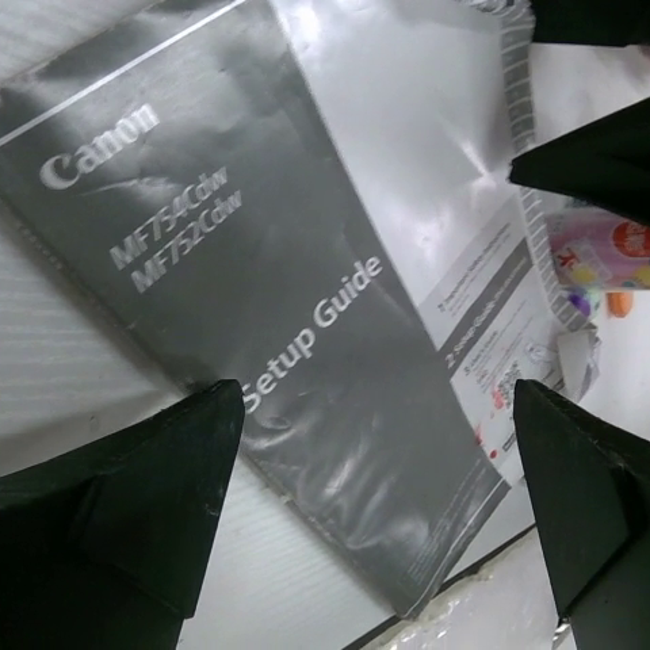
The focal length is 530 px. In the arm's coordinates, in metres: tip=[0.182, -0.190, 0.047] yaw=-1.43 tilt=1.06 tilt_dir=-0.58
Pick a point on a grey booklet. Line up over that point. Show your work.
Grey booklet: at (164, 159)
Going straight down, the gripper lands at: (286, 369)
Gap right in the image ≈ -0.039 m
Gap up in the image ≈ 0.062 m
Image right, in the arm's axes = (cos(yaw), sin(yaw)) = (cos(-1.43), sin(-1.43)) = (0.140, -0.990)
Image up, in the arm's axes = (-sin(yaw), cos(yaw)) = (0.990, 0.140)
Move = gap right × image right + gap up × image up = -0.039 × (0.140, -0.990) + 0.062 × (0.990, 0.140) = (0.056, 0.047) m
New position = tip + move = (0.182, -0.190) + (0.056, 0.047) = (0.238, -0.143) m
Length of the move = √(0.056² + 0.047²) = 0.073 m
Lined up already (within 0.02 m)? 0.073 ≥ 0.02, so no
